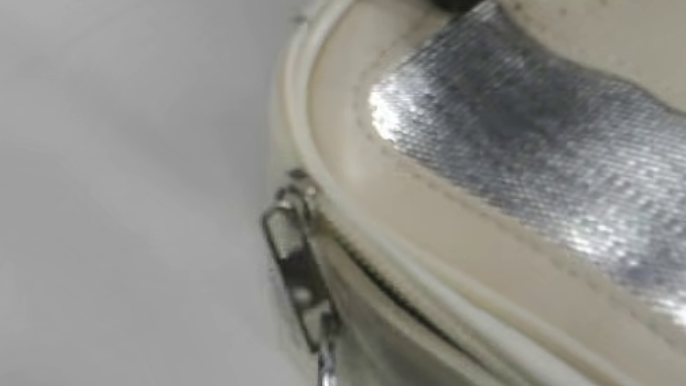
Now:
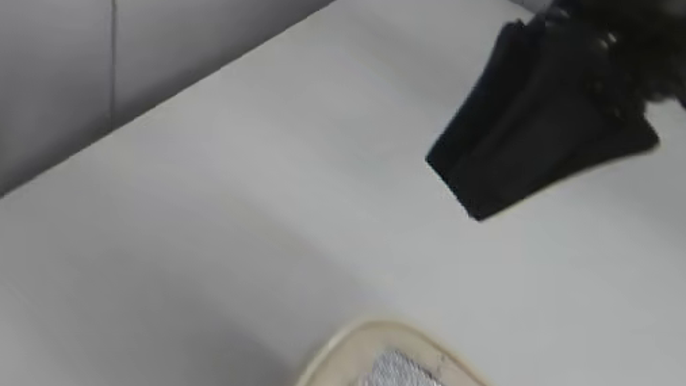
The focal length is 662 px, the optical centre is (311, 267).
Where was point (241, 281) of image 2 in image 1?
out of view
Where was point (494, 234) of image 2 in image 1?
out of view
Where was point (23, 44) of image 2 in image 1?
out of view
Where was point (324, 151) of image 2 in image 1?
out of view
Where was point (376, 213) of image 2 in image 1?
out of view
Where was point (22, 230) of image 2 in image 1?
out of view
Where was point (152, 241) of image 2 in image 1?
out of view
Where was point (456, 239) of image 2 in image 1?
out of view
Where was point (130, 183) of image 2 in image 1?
out of view
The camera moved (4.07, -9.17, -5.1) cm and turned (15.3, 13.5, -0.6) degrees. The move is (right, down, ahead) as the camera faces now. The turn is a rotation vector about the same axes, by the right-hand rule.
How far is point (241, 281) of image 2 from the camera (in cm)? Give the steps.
In image 1: out of view, so can't triangulate
Depth ~ 37.7 cm
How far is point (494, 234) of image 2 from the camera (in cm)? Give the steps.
In image 1: out of view, so can't triangulate
Depth ~ 44.6 cm
